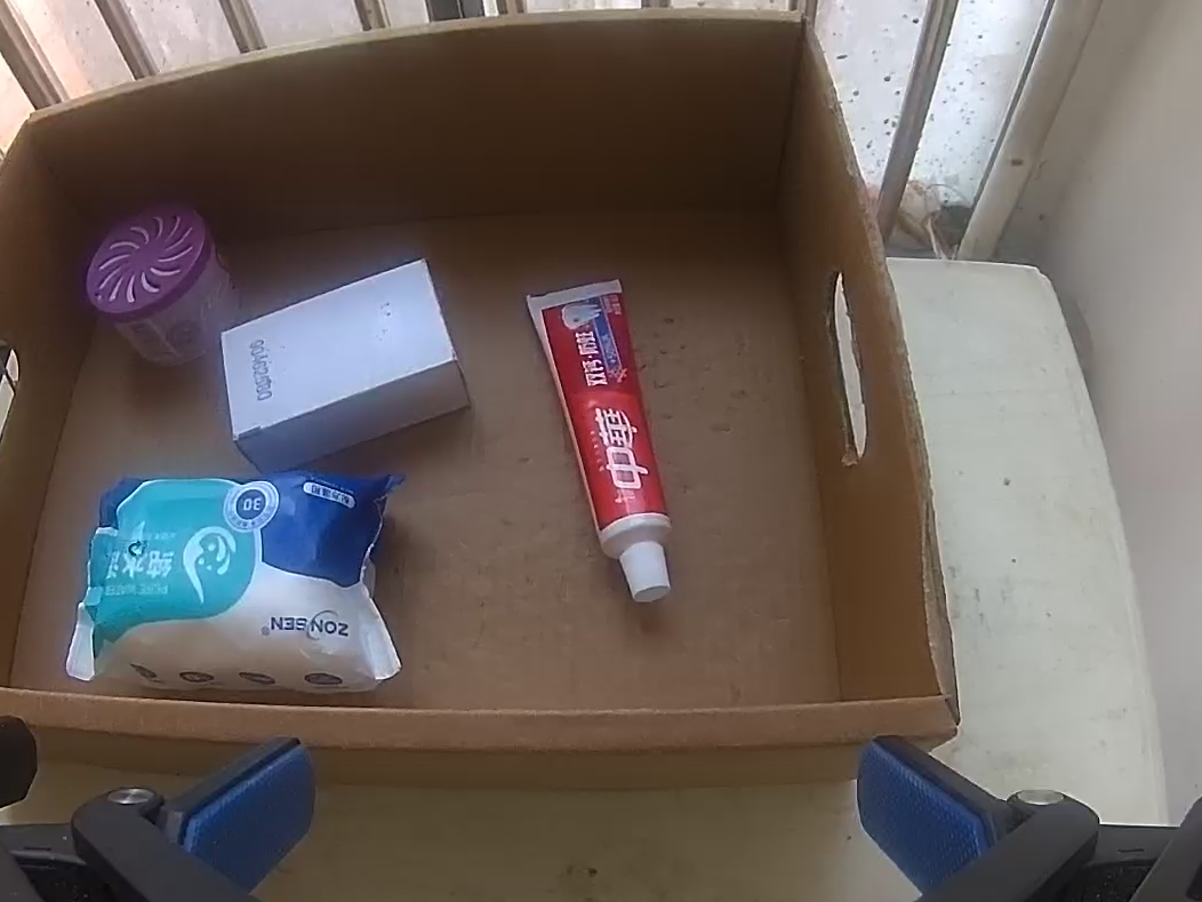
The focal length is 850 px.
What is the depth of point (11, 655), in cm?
32.2
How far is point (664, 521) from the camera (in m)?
0.308
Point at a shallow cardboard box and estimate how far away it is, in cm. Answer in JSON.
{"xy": [391, 748], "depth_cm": 19.7}
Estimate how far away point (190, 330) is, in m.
0.358
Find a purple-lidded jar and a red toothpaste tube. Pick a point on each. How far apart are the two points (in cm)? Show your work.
Purple-lidded jar: pixel (157, 296), depth ≈ 33.1 cm
Red toothpaste tube: pixel (610, 437), depth ≈ 32.1 cm
Offset in the image plane ≈ 21.1 cm
Depth offset = 33.1 - 32.1 = 1.0 cm
Straight-line distance = √(offset in the image plane² + depth offset²) = √(21.1² + 1.0²) = 21.1 cm
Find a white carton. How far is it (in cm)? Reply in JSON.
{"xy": [347, 362], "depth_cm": 32.4}
